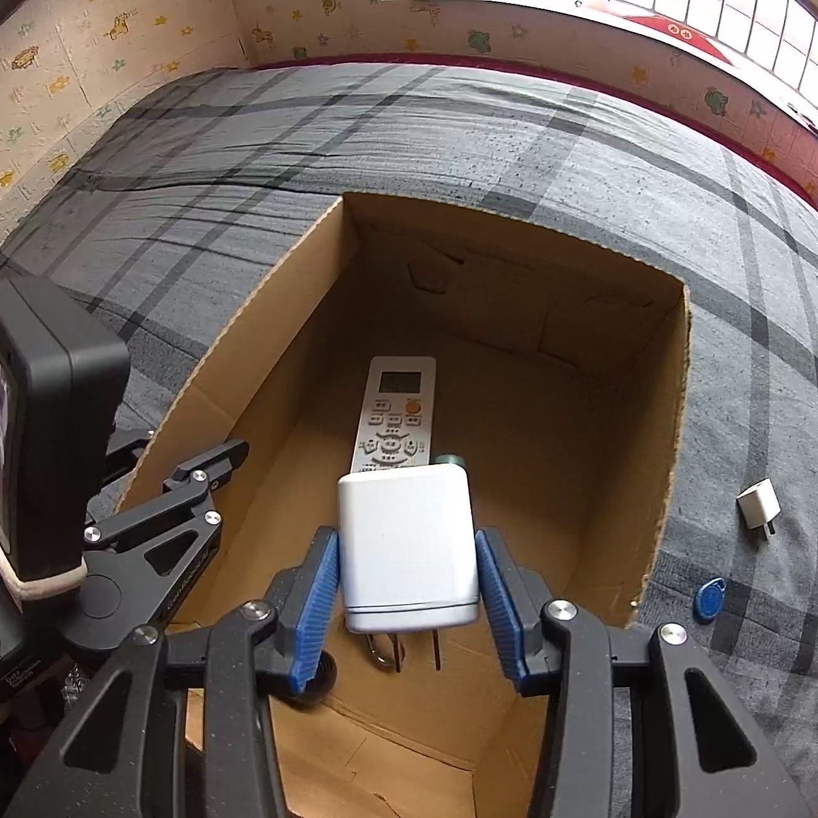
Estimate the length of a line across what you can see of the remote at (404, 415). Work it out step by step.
True size: about 4.6 cm
Opposite edges: (361, 412), (432, 417)
Size in the image = sqrt((432 - 361)^2 + (417 - 412)^2) = 71 px
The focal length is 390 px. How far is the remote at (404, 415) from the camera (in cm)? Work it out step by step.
Depth = focal length * true size / size in the image = 390 * 4.6 / 71 = 25.3 cm
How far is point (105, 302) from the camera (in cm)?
35.6
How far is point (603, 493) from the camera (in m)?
0.215
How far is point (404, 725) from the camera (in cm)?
18.8
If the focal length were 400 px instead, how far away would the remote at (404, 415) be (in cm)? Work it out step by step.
Depth = focal length * true size / size in the image = 400 * 4.6 / 71 = 25.9 cm
